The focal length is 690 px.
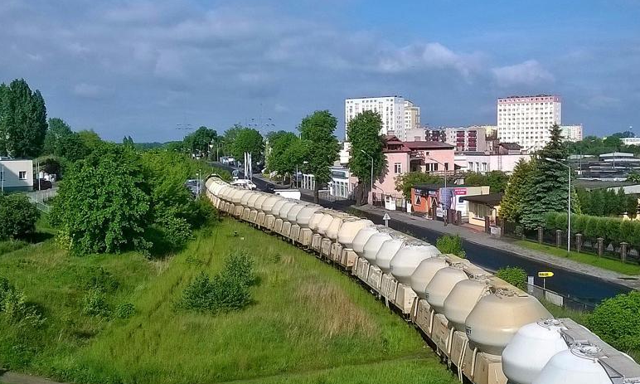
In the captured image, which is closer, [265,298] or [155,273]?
[265,298]

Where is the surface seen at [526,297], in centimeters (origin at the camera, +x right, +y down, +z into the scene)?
(438, 224, 1468)

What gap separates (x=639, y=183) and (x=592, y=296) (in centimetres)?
3876

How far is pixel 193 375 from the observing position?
1715cm

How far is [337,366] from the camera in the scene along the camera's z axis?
58.4 ft

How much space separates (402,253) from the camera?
2254cm

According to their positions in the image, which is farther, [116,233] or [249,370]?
[116,233]

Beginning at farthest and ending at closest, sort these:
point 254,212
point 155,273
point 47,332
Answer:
point 254,212, point 155,273, point 47,332

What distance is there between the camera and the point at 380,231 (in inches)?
1063

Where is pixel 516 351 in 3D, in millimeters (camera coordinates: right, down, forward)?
(3530, 2857, 12372)

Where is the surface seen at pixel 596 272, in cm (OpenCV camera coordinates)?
(1493, 435, 3736)

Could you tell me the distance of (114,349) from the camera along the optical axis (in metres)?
19.0

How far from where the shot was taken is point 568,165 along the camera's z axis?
4663 cm

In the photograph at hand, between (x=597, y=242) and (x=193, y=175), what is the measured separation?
46985mm

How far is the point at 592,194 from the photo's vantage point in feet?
177

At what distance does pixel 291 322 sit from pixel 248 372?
4063 mm

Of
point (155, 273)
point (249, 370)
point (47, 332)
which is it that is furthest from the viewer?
point (155, 273)

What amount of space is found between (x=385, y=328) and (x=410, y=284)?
1.60 m

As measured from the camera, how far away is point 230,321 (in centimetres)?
2172

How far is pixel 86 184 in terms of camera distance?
110ft

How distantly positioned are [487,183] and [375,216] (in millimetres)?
14858

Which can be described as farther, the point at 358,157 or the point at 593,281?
the point at 358,157

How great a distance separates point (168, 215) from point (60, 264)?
11.4 m
